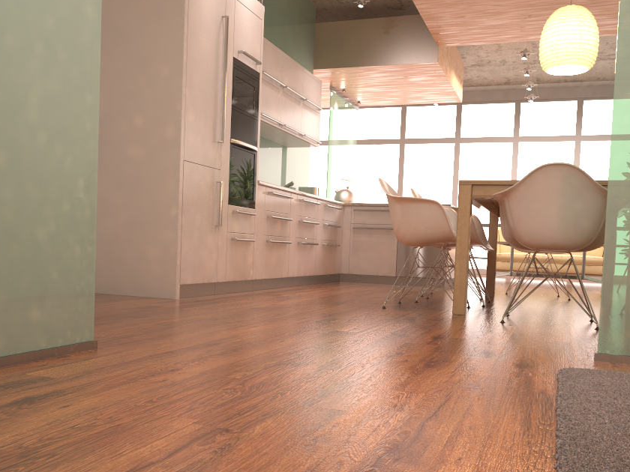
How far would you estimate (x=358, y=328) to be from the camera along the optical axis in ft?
10.1

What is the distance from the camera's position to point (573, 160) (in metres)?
11.6

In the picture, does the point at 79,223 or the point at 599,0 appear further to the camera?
the point at 599,0

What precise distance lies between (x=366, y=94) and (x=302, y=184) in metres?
2.19

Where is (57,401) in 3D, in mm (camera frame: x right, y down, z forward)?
(-574, 369, 1446)

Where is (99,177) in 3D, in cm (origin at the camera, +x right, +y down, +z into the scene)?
(-145, -39, 449)

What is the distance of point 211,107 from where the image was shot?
464 cm

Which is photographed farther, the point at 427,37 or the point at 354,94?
the point at 354,94

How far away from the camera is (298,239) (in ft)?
20.6

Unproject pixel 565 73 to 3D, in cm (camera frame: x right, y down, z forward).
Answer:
(192, -124, 519)

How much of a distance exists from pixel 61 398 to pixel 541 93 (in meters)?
11.6

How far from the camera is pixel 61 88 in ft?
6.68

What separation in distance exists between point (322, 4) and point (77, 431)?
26.0 feet

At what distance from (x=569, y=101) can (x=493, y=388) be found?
10.9 metres

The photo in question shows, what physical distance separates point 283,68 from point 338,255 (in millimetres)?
2110

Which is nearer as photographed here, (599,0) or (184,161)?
(184,161)

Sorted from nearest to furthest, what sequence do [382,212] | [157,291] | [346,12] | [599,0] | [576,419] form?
[576,419] < [157,291] < [599,0] < [382,212] < [346,12]

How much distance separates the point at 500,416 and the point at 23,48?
5.27 ft

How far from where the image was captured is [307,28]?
8263 mm

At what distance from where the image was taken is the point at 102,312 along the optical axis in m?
3.32

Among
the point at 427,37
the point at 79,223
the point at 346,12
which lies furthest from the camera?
the point at 346,12

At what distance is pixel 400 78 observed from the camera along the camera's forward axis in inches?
345

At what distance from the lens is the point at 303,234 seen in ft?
21.0
